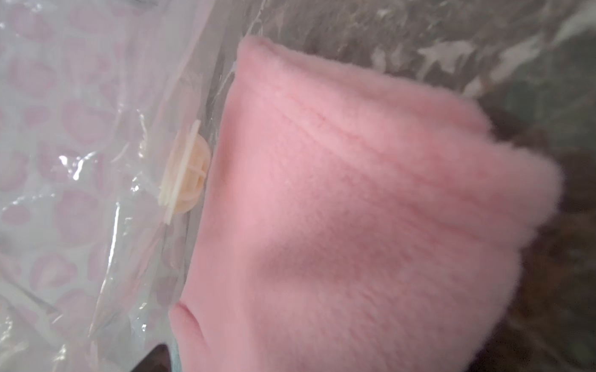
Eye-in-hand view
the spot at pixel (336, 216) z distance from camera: 3.3 in
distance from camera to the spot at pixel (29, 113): 17.2 in
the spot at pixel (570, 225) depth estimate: 2.5 in
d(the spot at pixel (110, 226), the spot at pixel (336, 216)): 20.9 in
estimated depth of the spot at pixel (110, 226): 19.1 in
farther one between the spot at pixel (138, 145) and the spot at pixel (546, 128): the spot at pixel (138, 145)
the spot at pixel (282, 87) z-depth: 4.2 in
